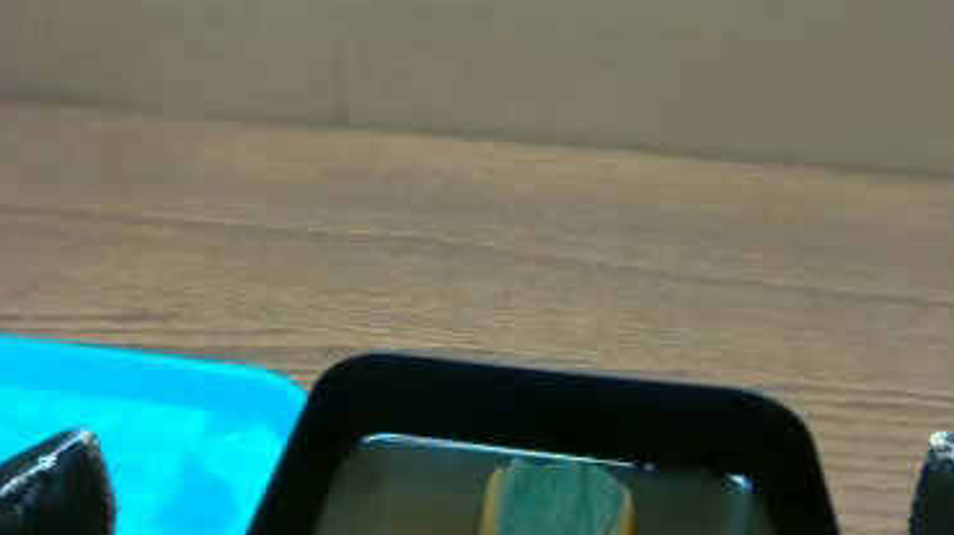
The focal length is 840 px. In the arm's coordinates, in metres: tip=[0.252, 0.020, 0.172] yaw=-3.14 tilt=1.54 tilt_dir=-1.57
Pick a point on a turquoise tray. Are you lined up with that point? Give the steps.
Turquoise tray: pixel (190, 419)
Where the gripper would land if lowered straight down: below the picture
Error right in the picture: about -0.127 m
Error up in the picture: about 0.200 m
Picture right, in the arm's axes = (cos(yaw), sin(yaw)) = (cos(-3.14), sin(-3.14)) = (-1.000, -0.002)
Picture up, in the arm's axes = (-sin(yaw), cos(yaw)) = (0.002, -1.000)
Move = error right * picture right + error up * picture up = -0.127 * (-1.000, -0.002) + 0.200 * (0.002, -1.000) = (0.127, -0.200) m
Target = tip + move = (0.252, 0.020) + (0.127, -0.200) = (0.379, -0.180) m
Length of the move = sqrt(0.127^2 + (-0.200)^2) = 0.237 m
Lined up (within 0.02 m)? 0.237 >= 0.02, so no
